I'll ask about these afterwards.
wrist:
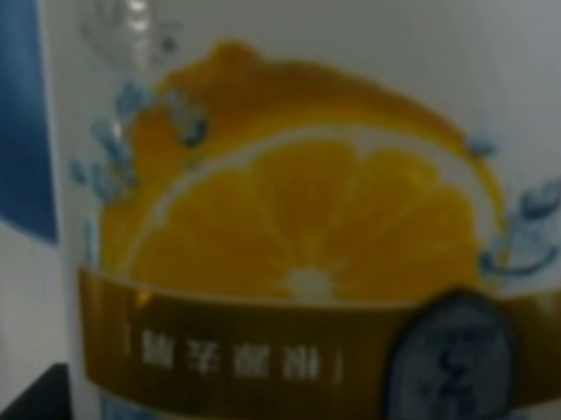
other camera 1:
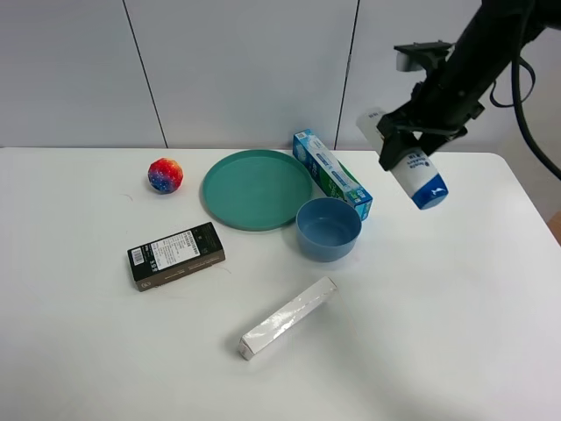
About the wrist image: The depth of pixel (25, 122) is 308 mm.
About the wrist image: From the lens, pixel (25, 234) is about 321 mm away.
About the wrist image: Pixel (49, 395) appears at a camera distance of 109 mm.
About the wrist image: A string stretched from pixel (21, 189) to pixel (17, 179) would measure 4 mm.
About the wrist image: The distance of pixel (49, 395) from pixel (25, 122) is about 213 mm.
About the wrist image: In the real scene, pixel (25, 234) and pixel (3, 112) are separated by 44 mm, point to point.
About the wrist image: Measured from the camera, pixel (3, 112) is 309 mm away.
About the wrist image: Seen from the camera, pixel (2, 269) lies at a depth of 326 mm.
